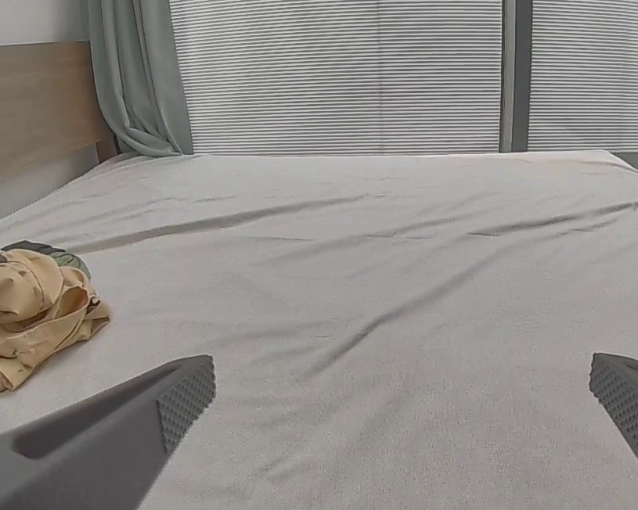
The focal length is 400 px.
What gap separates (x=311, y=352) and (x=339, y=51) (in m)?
1.25

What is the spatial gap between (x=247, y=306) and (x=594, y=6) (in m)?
1.49

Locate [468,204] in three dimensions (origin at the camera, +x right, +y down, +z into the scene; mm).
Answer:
(362, -115, 942)

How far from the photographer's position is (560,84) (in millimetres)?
1203

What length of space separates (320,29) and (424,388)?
4.501 ft

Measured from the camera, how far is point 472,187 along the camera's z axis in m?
1.04

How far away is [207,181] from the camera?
1272mm

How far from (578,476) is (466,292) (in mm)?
346

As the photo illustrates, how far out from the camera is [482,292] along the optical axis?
2.043 feet

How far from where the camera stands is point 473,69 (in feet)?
4.44

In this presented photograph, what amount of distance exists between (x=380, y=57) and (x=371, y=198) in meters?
0.70

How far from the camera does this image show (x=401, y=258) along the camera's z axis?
75.1 cm

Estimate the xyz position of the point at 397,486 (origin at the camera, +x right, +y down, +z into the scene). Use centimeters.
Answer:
(6.6, 22.5, 37.2)

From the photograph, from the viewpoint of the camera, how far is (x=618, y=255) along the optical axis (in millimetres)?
643

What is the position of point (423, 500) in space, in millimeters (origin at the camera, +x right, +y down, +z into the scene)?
(86, 232, 354)

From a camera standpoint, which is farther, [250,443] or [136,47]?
[136,47]

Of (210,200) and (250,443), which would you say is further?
(210,200)

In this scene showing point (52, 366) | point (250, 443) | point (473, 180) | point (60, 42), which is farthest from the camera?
point (60, 42)

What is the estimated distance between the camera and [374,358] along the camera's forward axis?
532 millimetres

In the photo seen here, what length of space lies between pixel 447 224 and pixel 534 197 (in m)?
0.29

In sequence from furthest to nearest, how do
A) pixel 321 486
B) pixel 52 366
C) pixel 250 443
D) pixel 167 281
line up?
pixel 167 281
pixel 52 366
pixel 250 443
pixel 321 486

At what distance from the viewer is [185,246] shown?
0.88 metres

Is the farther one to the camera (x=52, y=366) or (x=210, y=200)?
(x=210, y=200)
